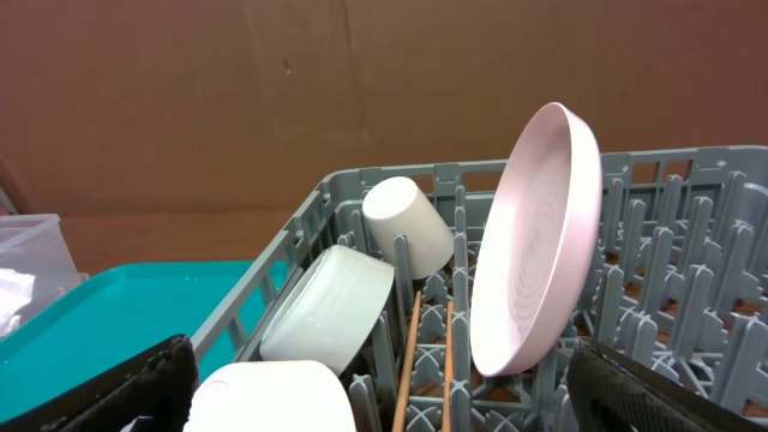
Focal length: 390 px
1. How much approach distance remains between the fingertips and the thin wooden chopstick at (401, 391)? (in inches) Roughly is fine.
5
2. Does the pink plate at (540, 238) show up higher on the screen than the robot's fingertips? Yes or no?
yes
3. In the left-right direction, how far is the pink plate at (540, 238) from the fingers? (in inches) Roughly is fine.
right: 4
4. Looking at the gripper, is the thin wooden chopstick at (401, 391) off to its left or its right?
right
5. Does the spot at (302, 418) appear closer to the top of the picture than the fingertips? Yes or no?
no
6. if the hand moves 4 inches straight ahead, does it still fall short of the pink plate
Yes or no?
yes
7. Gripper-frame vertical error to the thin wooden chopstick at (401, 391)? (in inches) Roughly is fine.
down: 6
